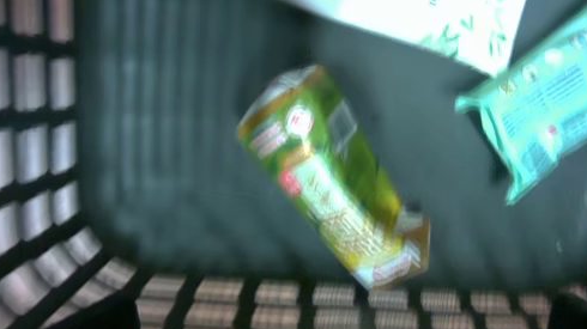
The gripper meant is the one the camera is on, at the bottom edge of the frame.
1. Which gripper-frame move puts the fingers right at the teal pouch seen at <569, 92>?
Right 5.7 inches, up 0.6 inches, forward 6.6 inches.
